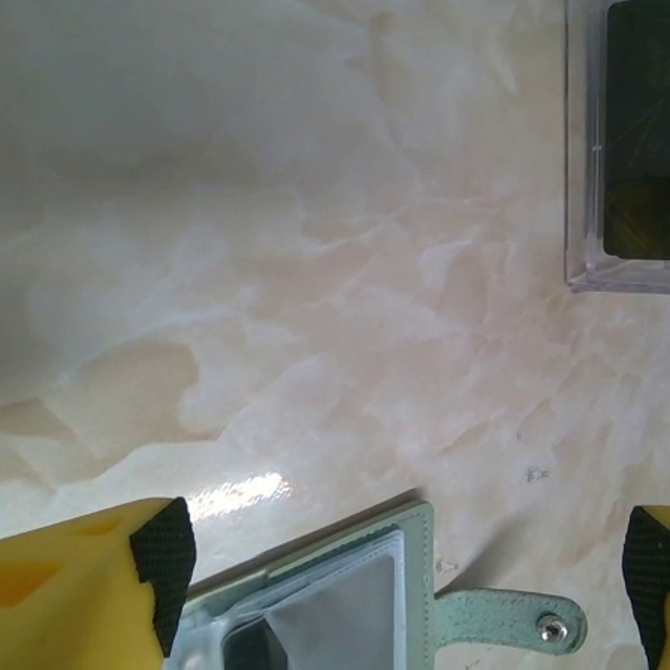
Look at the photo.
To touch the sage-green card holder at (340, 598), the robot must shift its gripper 1.9 cm to the left, 6.9 cm down and 4.2 cm forward.
